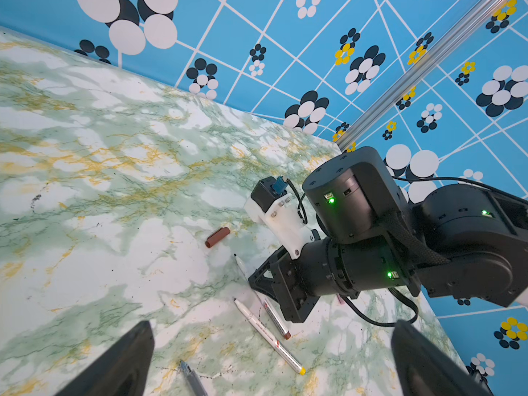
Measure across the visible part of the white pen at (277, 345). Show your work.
Physical size ≈ 13.0 cm
Opposite edges: (234, 300), (304, 374)
Apparent size = √((304 − 234)² + (374 − 300)²) = 102 px
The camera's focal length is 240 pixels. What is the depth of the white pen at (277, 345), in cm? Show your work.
Depth = focal length × physical size / apparent size = 240 × 13.0 / 102 = 30.6 cm
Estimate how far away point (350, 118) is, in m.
0.856
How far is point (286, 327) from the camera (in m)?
0.351
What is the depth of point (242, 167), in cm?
48.7
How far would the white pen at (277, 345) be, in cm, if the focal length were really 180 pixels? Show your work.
Depth = focal length × physical size / apparent size = 180 × 13.0 / 102 = 22.9 cm
